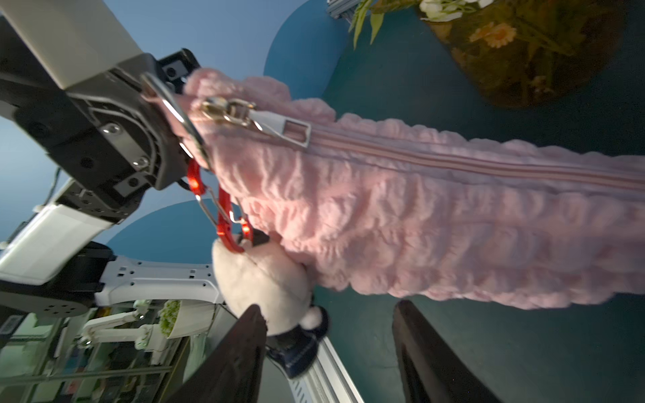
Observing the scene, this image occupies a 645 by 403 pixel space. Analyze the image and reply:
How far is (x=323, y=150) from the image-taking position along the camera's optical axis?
10.4cm

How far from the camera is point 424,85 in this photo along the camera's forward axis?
44.3 centimetres

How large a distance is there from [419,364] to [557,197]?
127mm

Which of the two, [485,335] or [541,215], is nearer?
[541,215]

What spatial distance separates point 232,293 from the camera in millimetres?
129

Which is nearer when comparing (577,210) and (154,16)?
(577,210)

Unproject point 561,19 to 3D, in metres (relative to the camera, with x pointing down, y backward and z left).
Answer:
(-0.144, -0.206, -0.219)

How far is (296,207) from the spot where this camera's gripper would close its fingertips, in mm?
46

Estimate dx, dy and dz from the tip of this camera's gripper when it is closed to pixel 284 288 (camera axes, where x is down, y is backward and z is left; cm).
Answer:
(0.0, -2.7, 2.2)

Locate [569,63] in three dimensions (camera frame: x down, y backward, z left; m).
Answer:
(-0.124, -0.241, -0.265)

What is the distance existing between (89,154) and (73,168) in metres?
0.014

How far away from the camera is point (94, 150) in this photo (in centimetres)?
15.2

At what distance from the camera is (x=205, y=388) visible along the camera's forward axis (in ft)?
0.201

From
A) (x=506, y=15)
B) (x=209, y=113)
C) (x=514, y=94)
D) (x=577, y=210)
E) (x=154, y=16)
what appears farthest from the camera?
(x=154, y=16)

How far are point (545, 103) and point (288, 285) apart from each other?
365 mm

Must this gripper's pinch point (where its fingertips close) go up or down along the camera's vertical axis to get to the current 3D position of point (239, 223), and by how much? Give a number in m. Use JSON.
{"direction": "up", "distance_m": 0.032}

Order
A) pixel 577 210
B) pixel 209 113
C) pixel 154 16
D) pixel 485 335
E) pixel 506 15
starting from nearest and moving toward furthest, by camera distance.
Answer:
pixel 209 113, pixel 577 210, pixel 506 15, pixel 485 335, pixel 154 16

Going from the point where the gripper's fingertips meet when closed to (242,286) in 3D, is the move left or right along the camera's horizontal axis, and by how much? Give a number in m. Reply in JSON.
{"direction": "left", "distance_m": 0.046}

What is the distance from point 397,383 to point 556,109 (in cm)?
37.8

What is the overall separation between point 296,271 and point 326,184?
52 mm

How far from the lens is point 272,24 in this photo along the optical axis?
65.6 cm

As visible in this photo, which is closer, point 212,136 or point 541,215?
point 212,136

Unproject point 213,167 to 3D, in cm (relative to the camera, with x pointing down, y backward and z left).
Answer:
(-0.9, -10.3, 5.0)

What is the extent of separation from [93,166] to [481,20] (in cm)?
34.6

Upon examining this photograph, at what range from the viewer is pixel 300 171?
10.2 cm

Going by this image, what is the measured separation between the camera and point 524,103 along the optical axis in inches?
11.59

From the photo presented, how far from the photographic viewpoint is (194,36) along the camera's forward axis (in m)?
0.589
